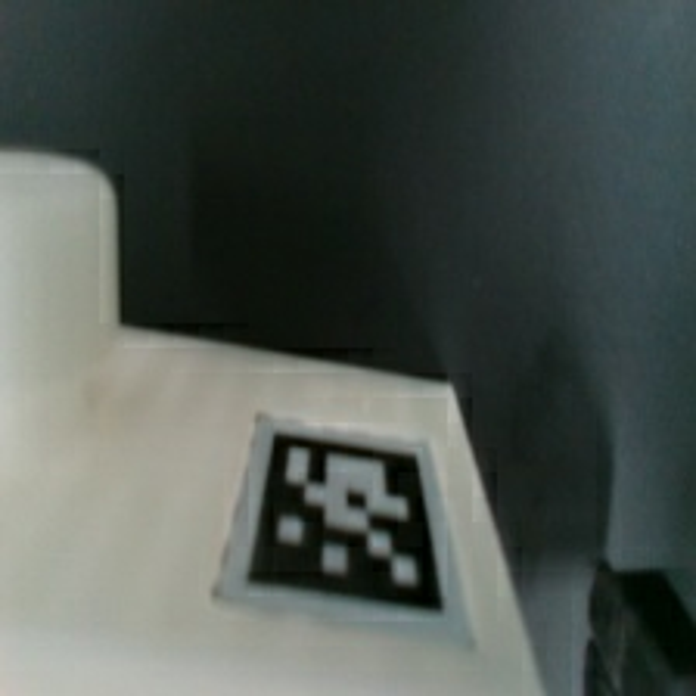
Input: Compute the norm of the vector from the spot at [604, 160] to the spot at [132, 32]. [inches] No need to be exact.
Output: About 3 in.
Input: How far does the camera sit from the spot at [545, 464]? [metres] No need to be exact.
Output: About 0.09 m.
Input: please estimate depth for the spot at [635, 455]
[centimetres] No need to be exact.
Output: About 9 cm.
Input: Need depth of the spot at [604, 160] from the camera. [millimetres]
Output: About 77 mm.
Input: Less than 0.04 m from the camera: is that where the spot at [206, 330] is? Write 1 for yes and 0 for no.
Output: 0
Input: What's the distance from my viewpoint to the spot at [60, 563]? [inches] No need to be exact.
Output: About 2 in.
